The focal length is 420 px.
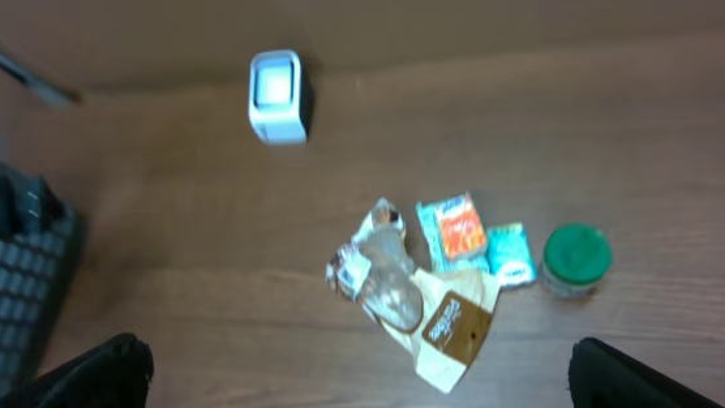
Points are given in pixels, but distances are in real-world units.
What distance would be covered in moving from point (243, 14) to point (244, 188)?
11.10 inches

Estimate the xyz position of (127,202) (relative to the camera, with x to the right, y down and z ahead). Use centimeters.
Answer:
(-42.8, -0.3, 77.2)

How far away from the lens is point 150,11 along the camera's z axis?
2.300ft

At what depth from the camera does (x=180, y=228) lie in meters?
0.713

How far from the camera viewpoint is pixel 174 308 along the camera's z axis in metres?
0.654

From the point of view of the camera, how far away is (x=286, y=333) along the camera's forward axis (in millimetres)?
588

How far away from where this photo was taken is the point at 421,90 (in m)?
0.694

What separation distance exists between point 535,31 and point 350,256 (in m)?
0.446

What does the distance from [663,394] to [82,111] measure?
3.612 feet

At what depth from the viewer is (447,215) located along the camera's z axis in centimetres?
53.7

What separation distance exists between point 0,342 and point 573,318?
781 millimetres

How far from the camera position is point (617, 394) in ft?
0.254

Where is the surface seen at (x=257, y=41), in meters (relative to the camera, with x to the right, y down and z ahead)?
(-0.182, -0.283, 0.734)

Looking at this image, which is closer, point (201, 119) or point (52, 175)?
point (201, 119)

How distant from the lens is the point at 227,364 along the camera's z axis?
59.2 cm

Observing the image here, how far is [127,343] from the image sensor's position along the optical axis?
3.41 inches

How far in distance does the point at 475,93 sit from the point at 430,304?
353 millimetres

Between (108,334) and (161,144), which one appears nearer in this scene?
(108,334)

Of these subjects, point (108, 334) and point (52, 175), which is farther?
point (52, 175)

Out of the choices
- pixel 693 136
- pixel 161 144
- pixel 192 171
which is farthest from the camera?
pixel 161 144

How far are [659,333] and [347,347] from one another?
36.7cm

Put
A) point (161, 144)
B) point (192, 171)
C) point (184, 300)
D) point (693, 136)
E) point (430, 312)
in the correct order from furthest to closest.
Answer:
1. point (161, 144)
2. point (192, 171)
3. point (184, 300)
4. point (693, 136)
5. point (430, 312)

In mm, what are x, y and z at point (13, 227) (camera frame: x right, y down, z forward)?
(-387, 26, 470)
